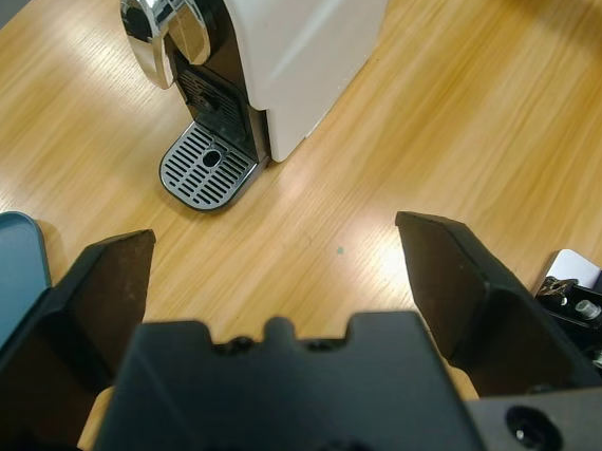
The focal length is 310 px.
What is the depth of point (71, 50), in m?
0.38
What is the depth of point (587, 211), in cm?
31.1
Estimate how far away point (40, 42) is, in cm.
38.7
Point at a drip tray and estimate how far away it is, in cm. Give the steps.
Pixel: (205, 171)
Opposite edges: (184, 202), (226, 142)
Size in the image = √((226 - 184)² + (202 - 142)²) = 73 px
True size ≈ 7.4 cm
Depth = focal length × true size / size in the image = 310 × 7.4 / 73 = 31.4 cm
